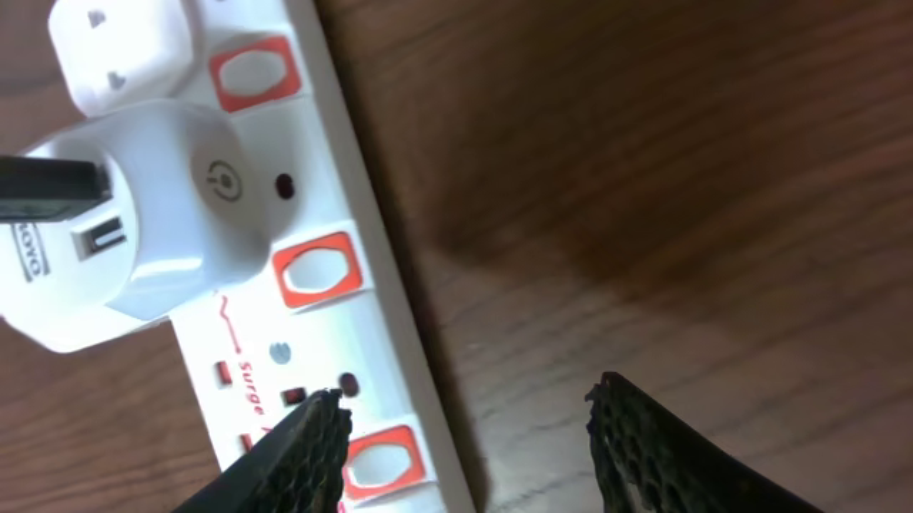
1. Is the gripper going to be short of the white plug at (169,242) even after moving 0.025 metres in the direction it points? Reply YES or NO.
NO.
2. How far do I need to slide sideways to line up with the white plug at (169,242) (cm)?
Left: 5.8 centimetres.
